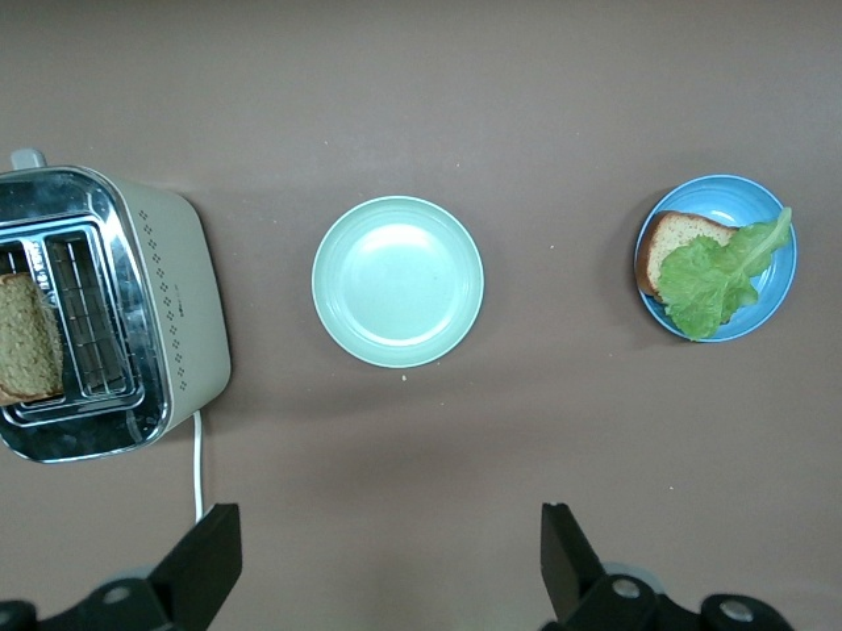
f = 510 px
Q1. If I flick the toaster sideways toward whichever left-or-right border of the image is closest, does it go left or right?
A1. Left

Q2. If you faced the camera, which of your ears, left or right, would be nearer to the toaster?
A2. Right

